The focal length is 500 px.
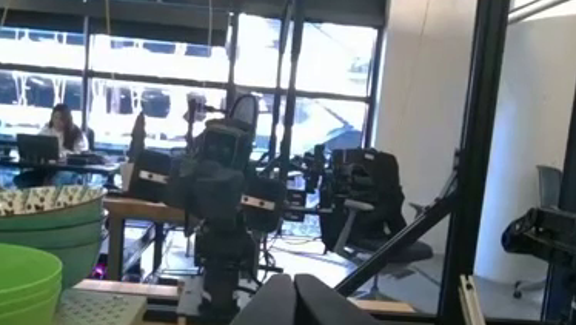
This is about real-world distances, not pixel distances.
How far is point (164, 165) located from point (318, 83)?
3.75 metres

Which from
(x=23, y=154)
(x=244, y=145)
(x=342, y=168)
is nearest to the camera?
(x=244, y=145)

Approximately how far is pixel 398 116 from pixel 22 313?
13.504ft

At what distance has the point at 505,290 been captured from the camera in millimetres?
3708

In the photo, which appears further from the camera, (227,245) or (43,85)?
(43,85)

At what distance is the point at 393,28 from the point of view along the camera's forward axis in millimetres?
4245

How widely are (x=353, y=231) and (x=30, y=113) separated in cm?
284.2

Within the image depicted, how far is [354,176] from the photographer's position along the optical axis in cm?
319.2

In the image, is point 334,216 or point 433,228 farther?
point 334,216

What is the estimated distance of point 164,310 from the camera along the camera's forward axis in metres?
0.74

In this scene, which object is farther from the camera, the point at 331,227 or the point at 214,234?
the point at 331,227

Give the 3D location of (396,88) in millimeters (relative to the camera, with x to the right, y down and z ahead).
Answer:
(872, -590, 4221)

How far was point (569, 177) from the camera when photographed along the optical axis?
9.403 feet

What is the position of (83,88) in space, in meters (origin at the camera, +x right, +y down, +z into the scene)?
(-1.700, -0.613, 4.101)

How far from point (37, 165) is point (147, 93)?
105.9 cm

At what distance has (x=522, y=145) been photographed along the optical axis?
3.90 m

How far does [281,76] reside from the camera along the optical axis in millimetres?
4228

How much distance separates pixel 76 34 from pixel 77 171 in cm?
114.8

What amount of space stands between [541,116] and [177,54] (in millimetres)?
2851

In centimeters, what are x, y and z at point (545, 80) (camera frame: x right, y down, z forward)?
(189.9, -59.2, 390.7)

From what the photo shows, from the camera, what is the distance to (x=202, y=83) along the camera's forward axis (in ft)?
13.77

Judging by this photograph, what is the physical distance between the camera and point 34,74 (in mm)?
4065

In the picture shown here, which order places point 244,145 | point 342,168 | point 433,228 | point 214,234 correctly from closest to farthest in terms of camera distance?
point 244,145 → point 214,234 → point 433,228 → point 342,168
